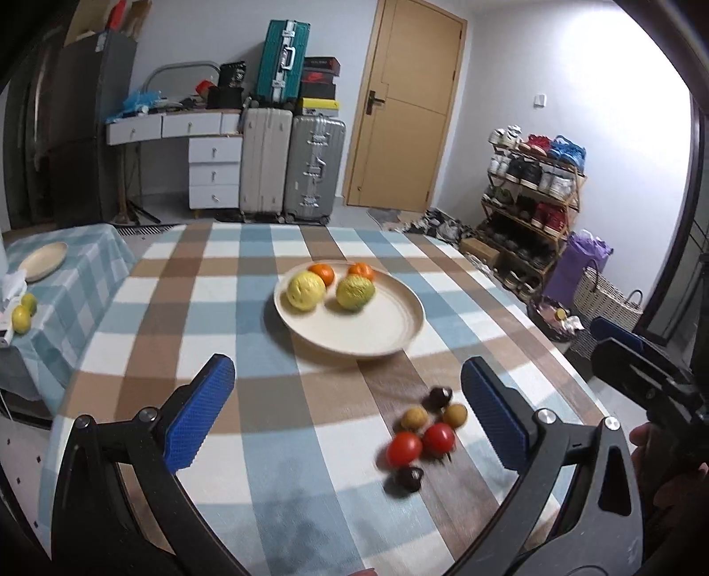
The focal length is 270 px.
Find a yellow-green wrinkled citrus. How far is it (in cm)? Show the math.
Position in the image: (306, 289)
Endpoints: (292, 305), (318, 276)
Size in the image = √((318 − 292)² + (305 − 276)²) = 39 px
Actual size ≈ 4.8 cm
Distance from the camera = focal length × actual size ÷ size in the image = 270 × 4.8 ÷ 39 = 33.2 cm
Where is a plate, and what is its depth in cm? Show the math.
Position in the image: (382, 328)
Endpoints: (275, 290), (421, 327)
Size in the image = √((421 − 275)² + (327 − 290)²) = 151 px
Actual size ≈ 19.6 cm
Distance from the camera = focal length × actual size ÷ size in the image = 270 × 19.6 ÷ 151 = 35.0 cm
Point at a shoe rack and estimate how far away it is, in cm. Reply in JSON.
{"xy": [572, 204], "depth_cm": 116.7}
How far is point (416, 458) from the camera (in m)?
0.20
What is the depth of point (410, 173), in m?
2.46
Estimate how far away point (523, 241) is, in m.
1.52
